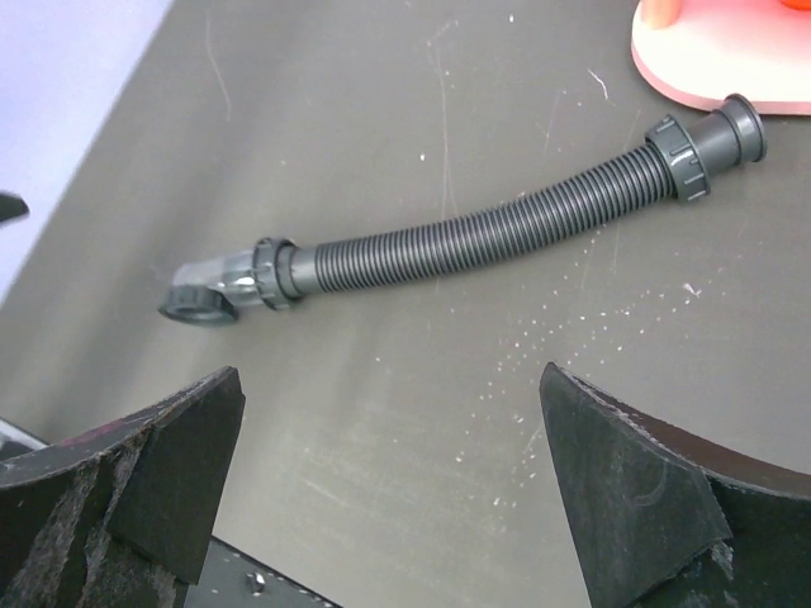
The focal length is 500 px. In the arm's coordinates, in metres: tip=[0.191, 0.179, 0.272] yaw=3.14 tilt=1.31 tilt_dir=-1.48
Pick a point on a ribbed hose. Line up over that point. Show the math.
Ribbed hose: pixel (624, 184)
Spot straight below the gripper: (514, 469)
Offset right in the image ≈ 0.110 m
Offset up in the image ≈ 0.203 m
Image right, in the arm's axes = (cos(yaw), sin(yaw)) = (cos(3.14), sin(3.14)) = (-1.000, 0.002)
Image up, in the arm's axes = (-sin(yaw), cos(yaw)) = (-0.002, -1.000)
Move = offset right × image right + offset up × image up = 0.110 × (-1.000, 0.002) + 0.203 × (-0.002, -1.000) = (-0.110, -0.203) m
New position = tip + move = (0.191, 0.179) + (-0.110, -0.203) = (0.081, -0.024) m
Length of the move = √((-0.110)² + (-0.203)²) = 0.231 m
Already lined up (within 0.02 m)? 0.231 ≥ 0.02, so no
